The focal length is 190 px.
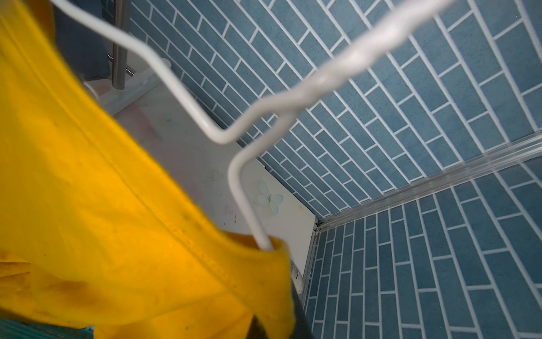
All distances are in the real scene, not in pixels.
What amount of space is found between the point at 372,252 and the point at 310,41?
0.540 metres

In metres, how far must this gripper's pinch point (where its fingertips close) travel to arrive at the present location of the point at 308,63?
0.487

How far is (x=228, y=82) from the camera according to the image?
56.7 cm

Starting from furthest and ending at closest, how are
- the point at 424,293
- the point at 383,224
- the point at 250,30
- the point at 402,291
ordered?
the point at 383,224, the point at 250,30, the point at 402,291, the point at 424,293

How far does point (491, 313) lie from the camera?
31.2 centimetres

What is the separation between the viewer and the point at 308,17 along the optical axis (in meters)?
0.410

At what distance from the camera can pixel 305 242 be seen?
688mm

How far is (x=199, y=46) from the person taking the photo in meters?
0.530

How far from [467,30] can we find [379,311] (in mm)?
554

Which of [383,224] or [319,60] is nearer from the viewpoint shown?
[319,60]

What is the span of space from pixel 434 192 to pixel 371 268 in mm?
257

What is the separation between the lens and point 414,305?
0.395 metres

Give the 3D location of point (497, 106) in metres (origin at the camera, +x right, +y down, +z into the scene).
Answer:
(0.458, -0.133, 0.389)

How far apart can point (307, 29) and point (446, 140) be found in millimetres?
413

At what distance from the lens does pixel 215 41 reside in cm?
50.8

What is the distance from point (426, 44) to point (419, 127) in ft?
0.554

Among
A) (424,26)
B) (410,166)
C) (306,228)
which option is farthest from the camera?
(306,228)

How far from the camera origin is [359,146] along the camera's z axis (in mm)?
548

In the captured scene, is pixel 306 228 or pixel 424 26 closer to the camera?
pixel 424 26

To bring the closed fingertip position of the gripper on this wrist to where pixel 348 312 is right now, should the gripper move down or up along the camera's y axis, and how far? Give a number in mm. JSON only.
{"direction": "down", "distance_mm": 274}

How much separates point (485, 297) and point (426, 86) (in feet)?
1.277

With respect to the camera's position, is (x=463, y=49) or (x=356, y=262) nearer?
(x=463, y=49)

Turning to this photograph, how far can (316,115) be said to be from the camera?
1.757 feet

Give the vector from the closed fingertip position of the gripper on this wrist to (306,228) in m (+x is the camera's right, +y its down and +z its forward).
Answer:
(0.124, 0.136, 0.624)

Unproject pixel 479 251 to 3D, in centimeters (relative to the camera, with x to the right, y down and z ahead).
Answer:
(40.6, 14.0, 37.5)

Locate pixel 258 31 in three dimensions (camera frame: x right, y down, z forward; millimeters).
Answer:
(-38, -325, 459)

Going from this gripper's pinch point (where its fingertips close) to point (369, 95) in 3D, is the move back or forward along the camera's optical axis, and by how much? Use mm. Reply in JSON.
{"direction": "forward", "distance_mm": 367}
